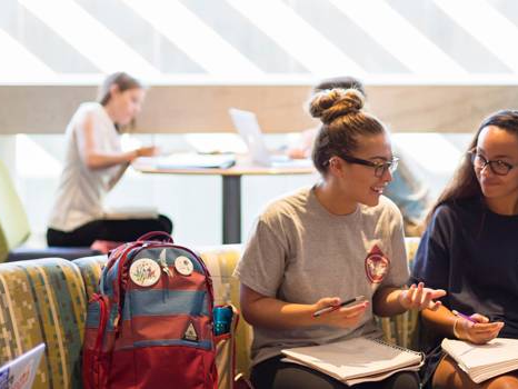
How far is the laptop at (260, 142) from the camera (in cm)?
525.8
